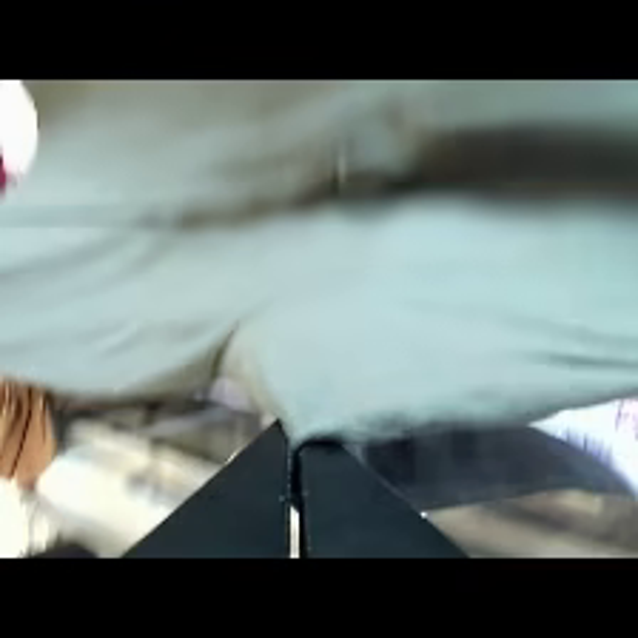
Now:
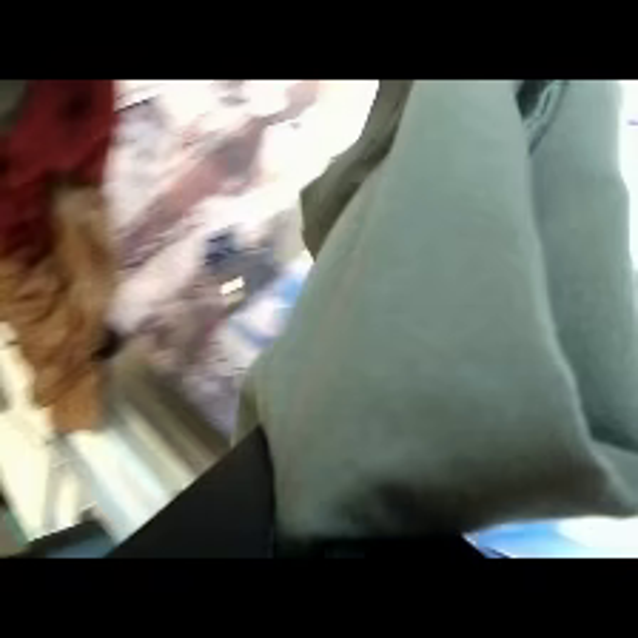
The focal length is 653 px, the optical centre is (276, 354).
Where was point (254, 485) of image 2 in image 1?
on the gripper
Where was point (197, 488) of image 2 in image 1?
on the gripper
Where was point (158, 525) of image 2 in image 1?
on the gripper
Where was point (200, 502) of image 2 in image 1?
on the gripper
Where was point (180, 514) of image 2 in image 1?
on the gripper
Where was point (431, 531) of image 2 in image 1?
on the gripper
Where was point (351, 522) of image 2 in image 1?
on the gripper
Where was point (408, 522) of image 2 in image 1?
on the gripper
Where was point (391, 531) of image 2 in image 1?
on the gripper
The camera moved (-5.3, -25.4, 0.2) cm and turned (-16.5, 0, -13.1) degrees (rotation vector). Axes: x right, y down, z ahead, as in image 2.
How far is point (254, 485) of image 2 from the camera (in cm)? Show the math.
Same point in image 1: it moves with the camera, so can't triangulate
Depth ≈ 12.4 cm
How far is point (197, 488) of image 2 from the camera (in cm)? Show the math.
Same point in image 1: it moves with the camera, so can't triangulate
Depth ≈ 12.4 cm
